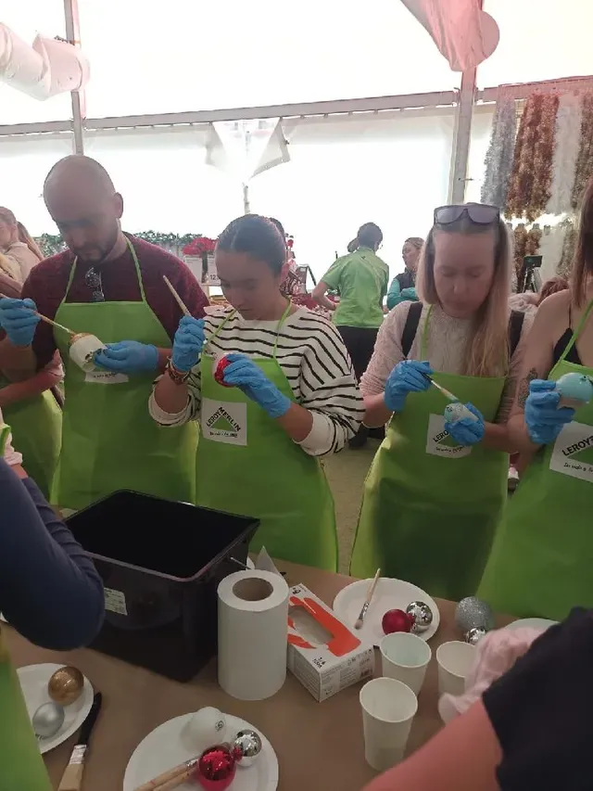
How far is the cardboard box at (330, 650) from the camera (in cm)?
104.7
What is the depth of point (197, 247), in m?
4.58
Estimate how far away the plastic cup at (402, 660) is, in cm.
102.3
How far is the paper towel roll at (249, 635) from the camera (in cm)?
99.4
